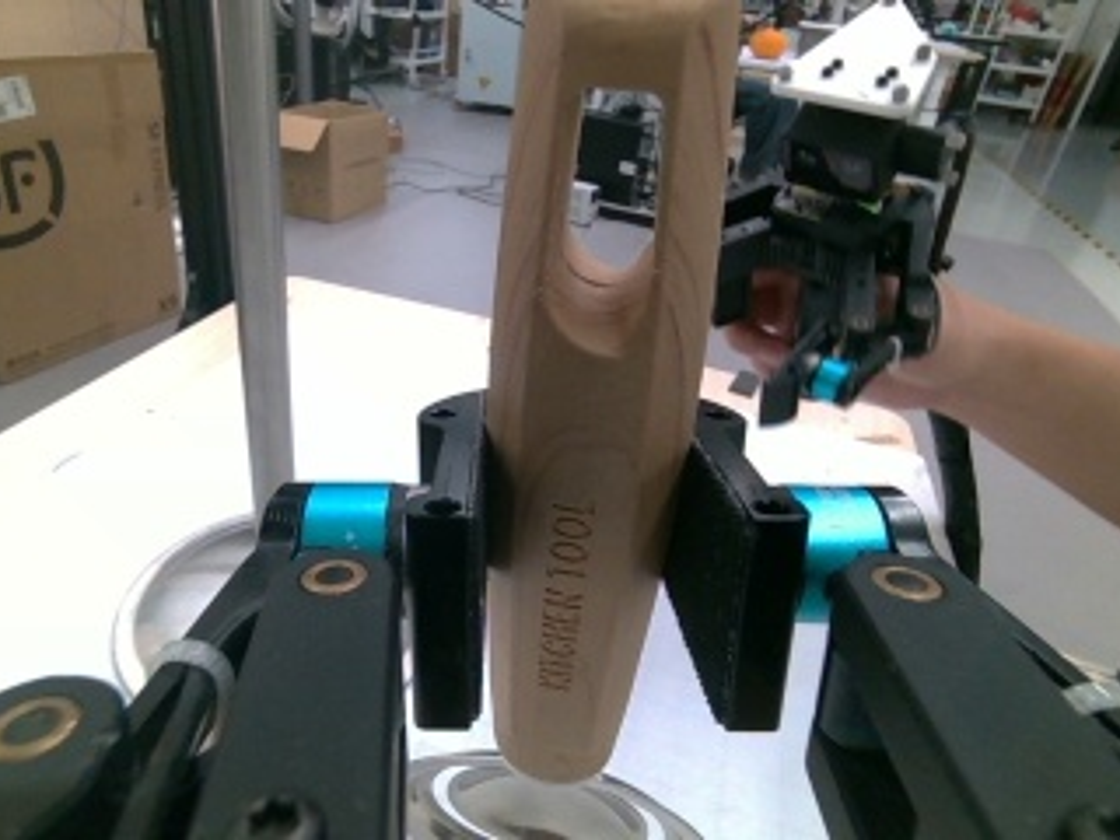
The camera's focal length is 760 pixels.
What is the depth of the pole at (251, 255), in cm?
25.8
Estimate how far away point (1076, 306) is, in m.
2.72
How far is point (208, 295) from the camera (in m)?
1.41
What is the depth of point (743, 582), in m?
0.08
